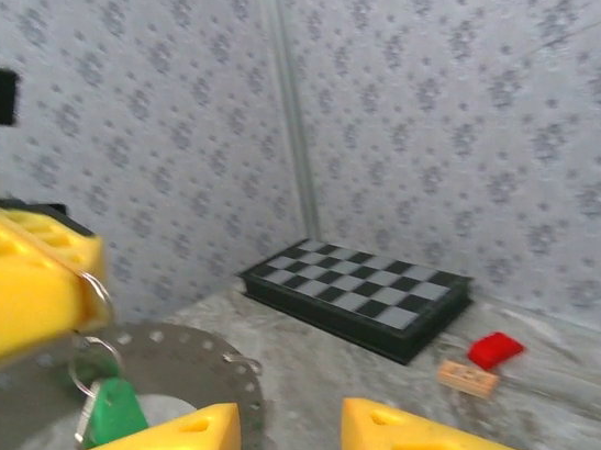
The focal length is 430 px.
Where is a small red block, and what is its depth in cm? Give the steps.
Position in the image: (498, 347)
Edges: (473, 360), (512, 339)
Size in the image = sqrt((512 - 473)^2 + (360 - 339)^2) = 44 px
True size: about 5.6 cm
Depth = focal length * true size / size in the image = 430 * 5.6 / 44 = 54.7 cm
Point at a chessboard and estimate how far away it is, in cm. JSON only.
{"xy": [388, 305], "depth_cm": 60.1}
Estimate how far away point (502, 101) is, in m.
0.550
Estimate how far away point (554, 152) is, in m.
0.522
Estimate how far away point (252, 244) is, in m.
0.912
